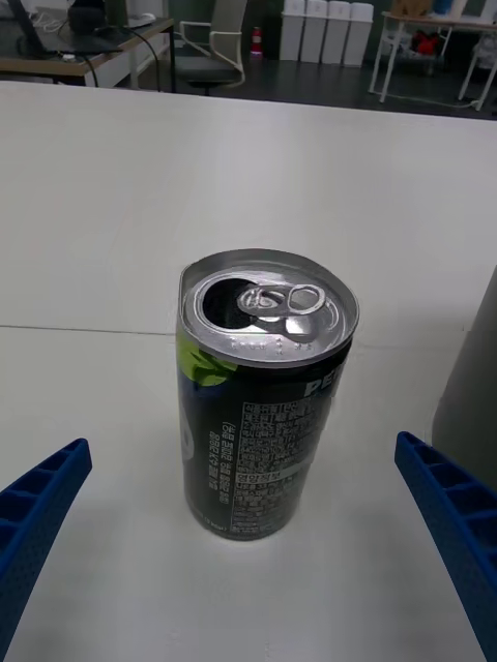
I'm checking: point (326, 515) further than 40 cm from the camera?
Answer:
no
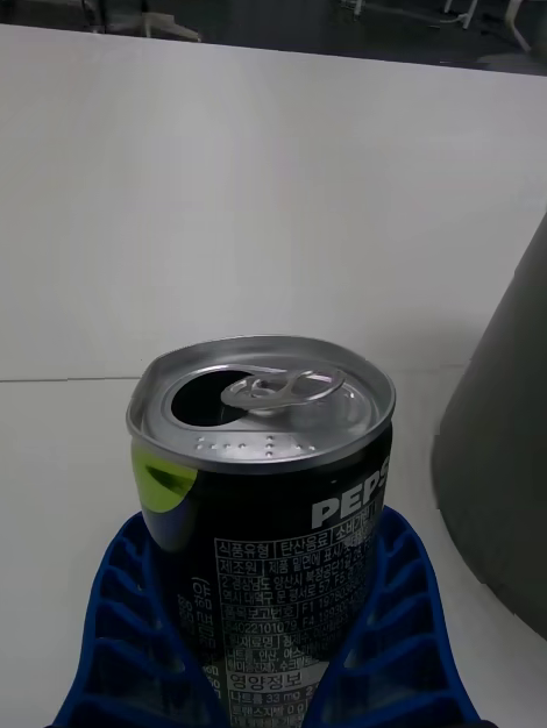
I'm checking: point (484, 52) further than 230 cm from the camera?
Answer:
yes
